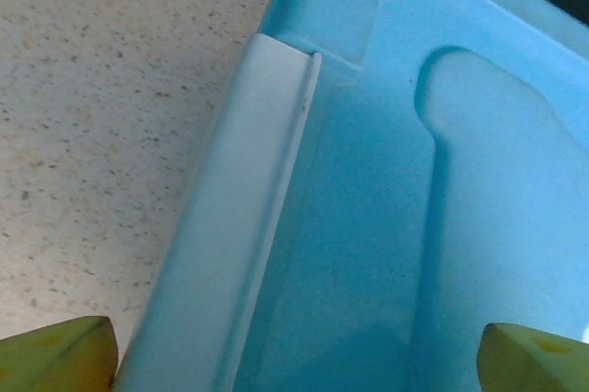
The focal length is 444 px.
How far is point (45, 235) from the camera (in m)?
0.234
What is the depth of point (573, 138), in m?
0.138
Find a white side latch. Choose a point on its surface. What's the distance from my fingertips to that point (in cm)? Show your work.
Where the fingertips would meet: pixel (296, 346), depth ≈ 9.3 cm
White side latch: pixel (247, 207), depth ≈ 8.8 cm
Ahead = object depth - fingertip depth = 8.8 - 9.3 = -0.5 cm
Right of the fingertips ≈ -1.0 cm
Down from the fingertips ≈ -2.9 cm
Total distance = sqrt(ahead^2 + right^2 + down^2) = sqrt((-0.5)^2 + (-1.0)^2 + (-2.9)^2) = 3.1 cm
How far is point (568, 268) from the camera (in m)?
0.118
